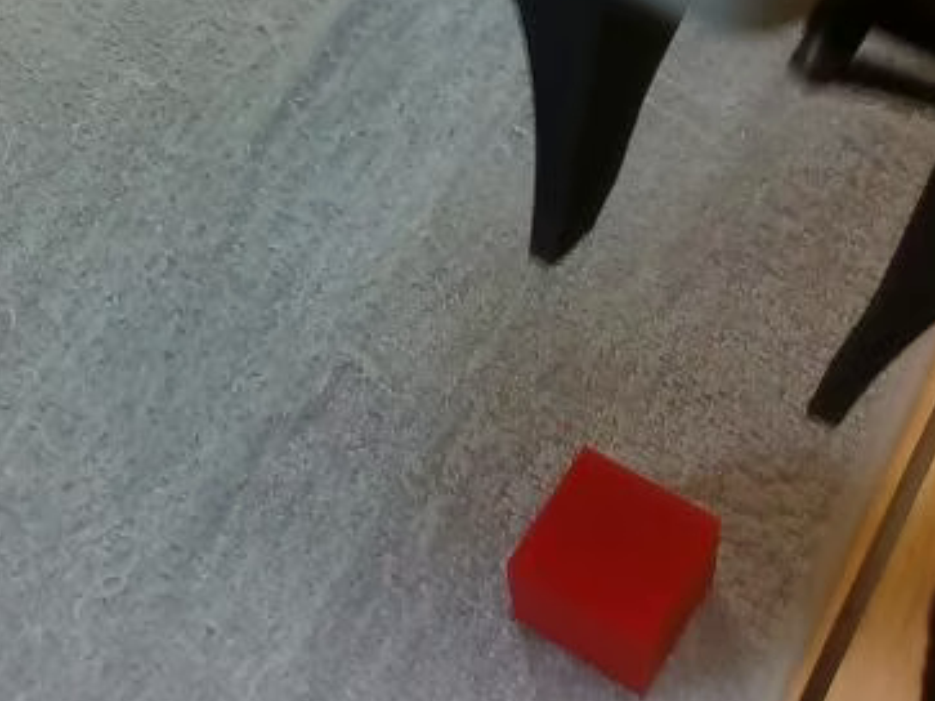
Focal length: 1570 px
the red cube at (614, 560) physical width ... 4.2 centimeters
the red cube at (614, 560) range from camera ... 38.2 centimeters
